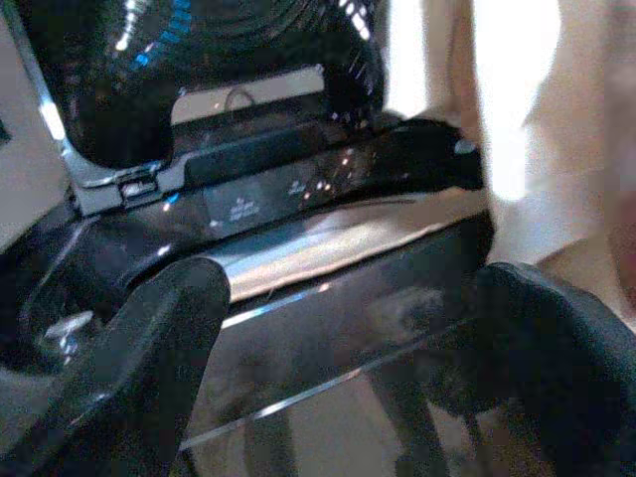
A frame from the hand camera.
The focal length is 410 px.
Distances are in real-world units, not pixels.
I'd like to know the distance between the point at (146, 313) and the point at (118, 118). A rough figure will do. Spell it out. fifty-two centimetres
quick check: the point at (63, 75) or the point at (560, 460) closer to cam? the point at (560, 460)
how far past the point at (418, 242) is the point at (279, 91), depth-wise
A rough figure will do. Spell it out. thirty-eight centimetres
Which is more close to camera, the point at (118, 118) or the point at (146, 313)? the point at (146, 313)
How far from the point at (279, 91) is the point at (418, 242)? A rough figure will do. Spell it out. forty-six centimetres
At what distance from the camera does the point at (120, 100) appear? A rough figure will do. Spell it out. forty-nine centimetres
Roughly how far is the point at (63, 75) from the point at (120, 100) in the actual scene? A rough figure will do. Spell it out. seven centimetres
